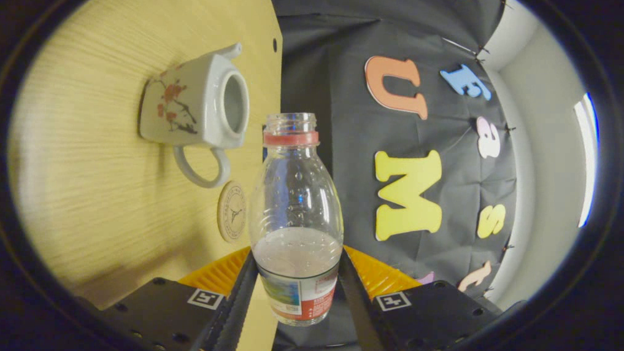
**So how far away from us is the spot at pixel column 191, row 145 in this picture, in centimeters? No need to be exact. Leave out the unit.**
8

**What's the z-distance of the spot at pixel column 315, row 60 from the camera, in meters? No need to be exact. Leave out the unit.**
0.69

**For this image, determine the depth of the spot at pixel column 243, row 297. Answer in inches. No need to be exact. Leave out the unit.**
3

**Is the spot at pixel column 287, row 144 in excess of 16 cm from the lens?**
no

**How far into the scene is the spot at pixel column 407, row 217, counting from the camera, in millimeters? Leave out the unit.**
672

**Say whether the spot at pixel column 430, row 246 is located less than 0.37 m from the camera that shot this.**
no

